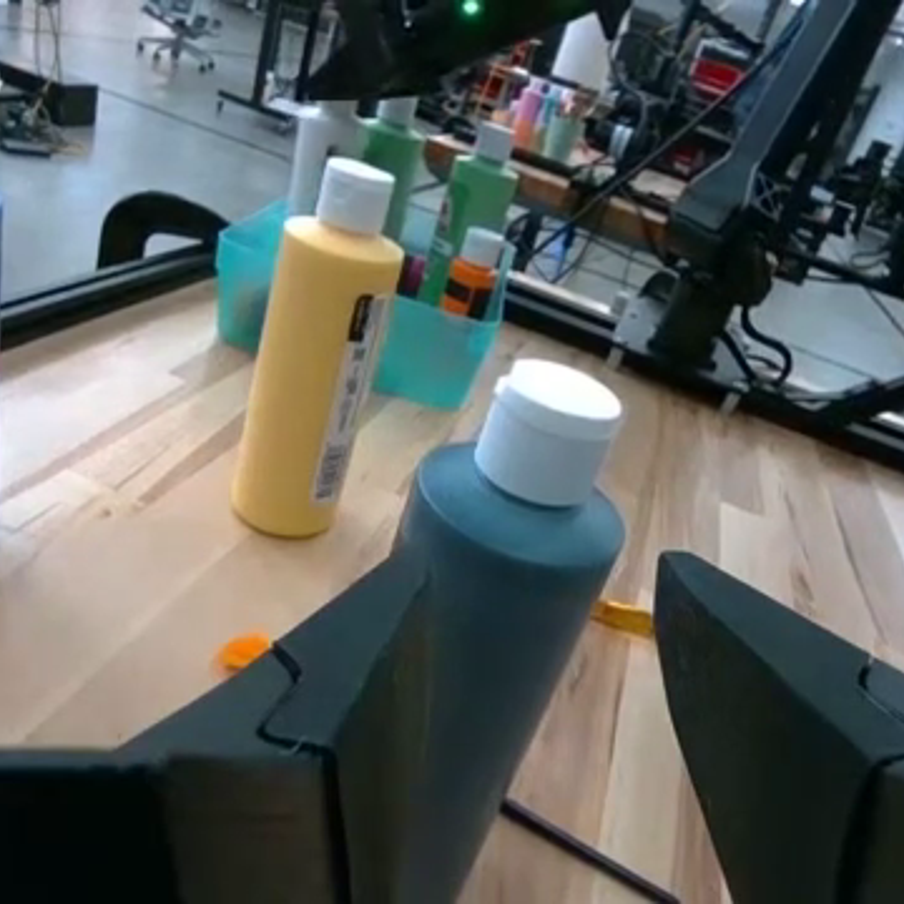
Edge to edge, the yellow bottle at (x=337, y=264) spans 5 centimetres.
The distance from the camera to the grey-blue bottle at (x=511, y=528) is 17 centimetres.
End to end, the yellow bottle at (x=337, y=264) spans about 17 centimetres.
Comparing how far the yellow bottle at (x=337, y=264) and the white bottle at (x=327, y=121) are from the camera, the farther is the white bottle.
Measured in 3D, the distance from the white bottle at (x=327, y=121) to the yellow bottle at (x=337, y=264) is 30 centimetres.
